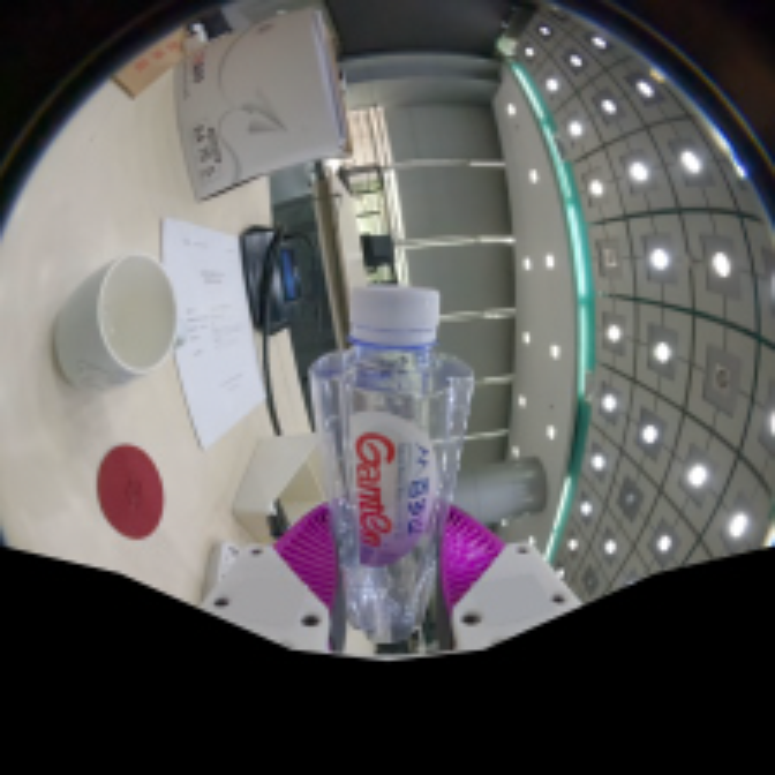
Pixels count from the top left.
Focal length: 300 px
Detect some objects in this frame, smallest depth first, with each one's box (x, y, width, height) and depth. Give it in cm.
1. white paper sheet: [163, 218, 103, 232]; 37.0 cm
2. beige open box: [232, 432, 93, 111]; 40.8 cm
3. black electronic device: [242, 225, 59, 111]; 47.8 cm
4. black electronic device: [360, 235, 34, 35]; 429.8 cm

